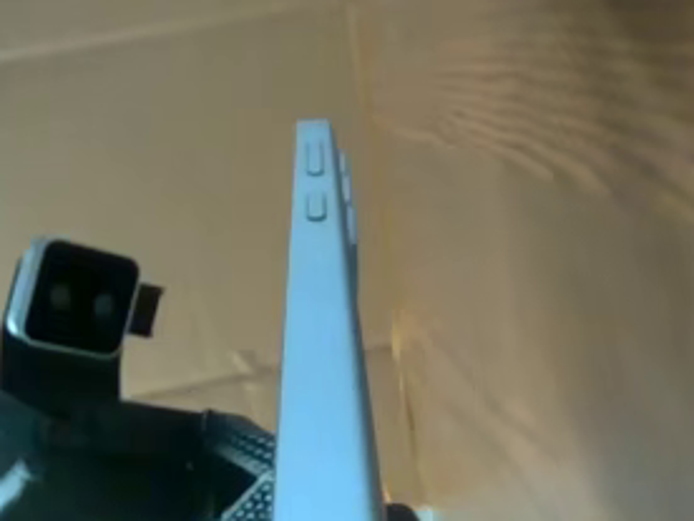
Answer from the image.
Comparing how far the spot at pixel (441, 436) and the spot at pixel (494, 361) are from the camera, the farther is the spot at pixel (441, 436).
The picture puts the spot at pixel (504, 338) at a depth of 57.6 centimeters.
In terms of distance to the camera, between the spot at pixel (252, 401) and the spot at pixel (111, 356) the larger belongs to the spot at pixel (252, 401).
